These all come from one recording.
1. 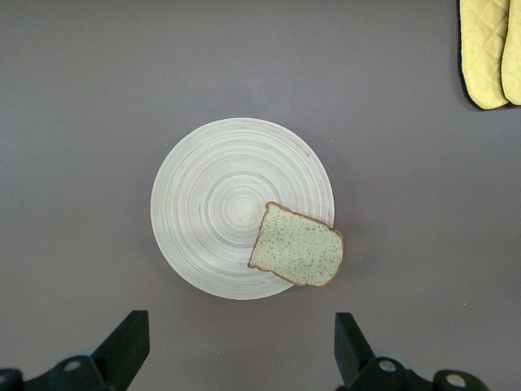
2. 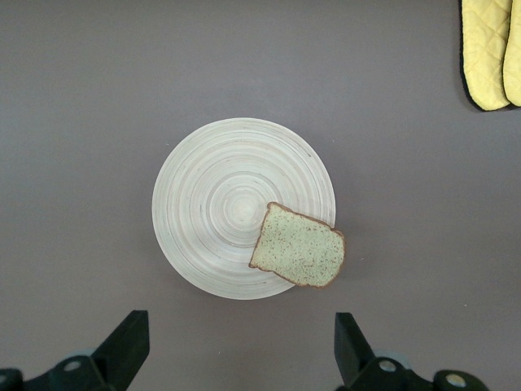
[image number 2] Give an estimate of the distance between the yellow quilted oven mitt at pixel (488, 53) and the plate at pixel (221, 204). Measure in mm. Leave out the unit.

496

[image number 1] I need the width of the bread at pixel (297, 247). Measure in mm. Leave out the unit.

140

